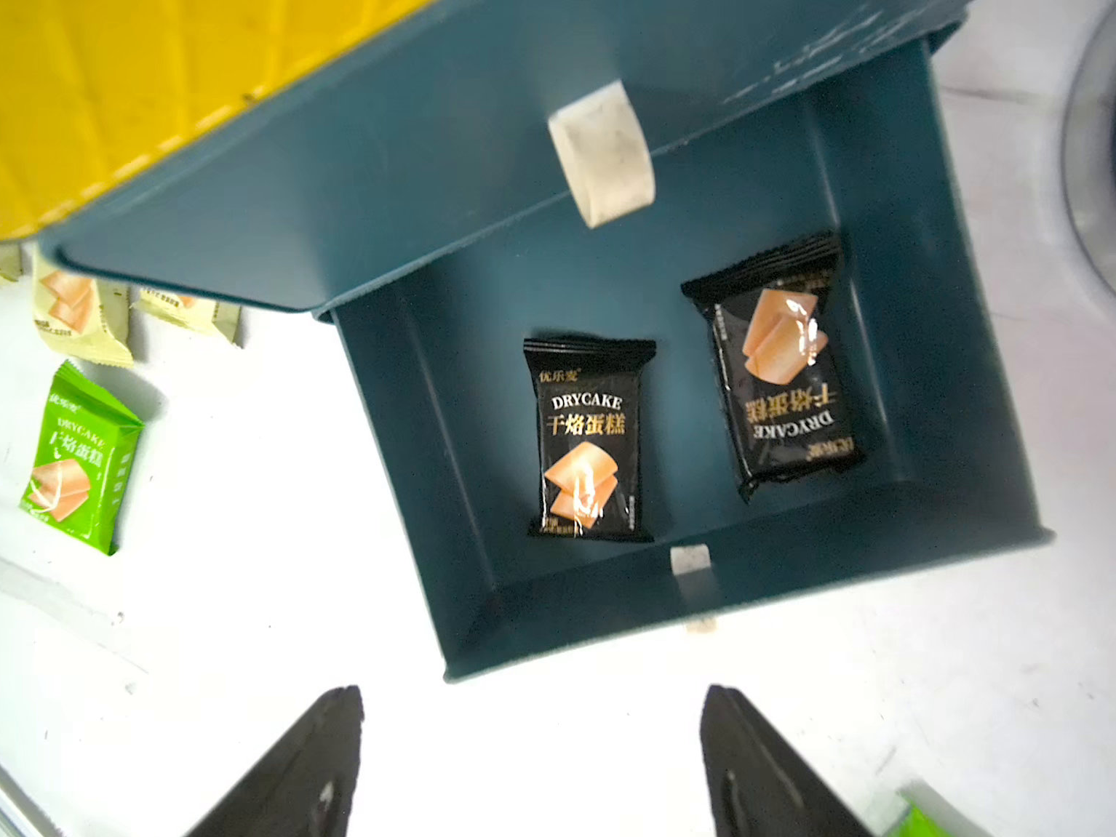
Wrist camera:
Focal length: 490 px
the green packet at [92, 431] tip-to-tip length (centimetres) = 7.3
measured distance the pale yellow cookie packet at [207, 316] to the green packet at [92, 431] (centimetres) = 8.7
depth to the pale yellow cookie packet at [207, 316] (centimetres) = 22.7
